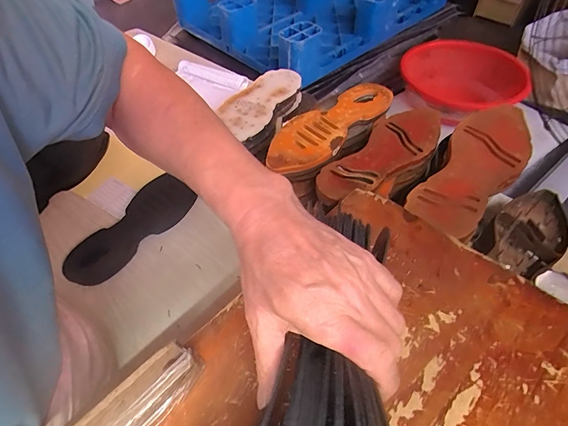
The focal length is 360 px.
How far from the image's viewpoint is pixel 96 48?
286 mm

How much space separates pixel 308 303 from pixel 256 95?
0.590 meters

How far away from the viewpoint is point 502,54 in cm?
137.5

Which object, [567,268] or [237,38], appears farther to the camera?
[237,38]

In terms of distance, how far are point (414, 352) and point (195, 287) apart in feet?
1.215

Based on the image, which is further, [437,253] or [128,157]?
[128,157]

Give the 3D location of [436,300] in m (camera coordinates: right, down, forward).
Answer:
(0.145, 0.083, 0.350)

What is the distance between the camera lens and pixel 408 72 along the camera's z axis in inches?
58.19

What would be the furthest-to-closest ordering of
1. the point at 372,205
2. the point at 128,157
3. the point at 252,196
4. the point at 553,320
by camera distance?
the point at 128,157 → the point at 372,205 → the point at 553,320 → the point at 252,196

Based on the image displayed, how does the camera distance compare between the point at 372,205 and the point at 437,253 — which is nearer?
the point at 437,253

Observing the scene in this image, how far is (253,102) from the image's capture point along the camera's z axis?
2.372 feet

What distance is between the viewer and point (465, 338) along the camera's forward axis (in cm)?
32.7

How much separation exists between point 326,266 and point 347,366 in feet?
0.207

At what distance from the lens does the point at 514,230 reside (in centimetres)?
58.4

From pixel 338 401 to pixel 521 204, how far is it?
0.561 meters

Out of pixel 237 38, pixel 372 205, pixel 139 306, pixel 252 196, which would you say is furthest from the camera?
pixel 237 38

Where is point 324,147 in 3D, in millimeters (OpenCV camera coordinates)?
(64, -104, 582)

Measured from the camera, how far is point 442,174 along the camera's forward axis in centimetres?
52.7

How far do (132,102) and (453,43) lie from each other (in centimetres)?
143.0

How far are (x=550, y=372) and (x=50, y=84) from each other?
0.453m

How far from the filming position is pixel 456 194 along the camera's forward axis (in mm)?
503

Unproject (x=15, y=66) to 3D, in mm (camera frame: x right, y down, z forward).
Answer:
(-177, -97, 235)

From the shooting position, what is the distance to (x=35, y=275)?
274 mm
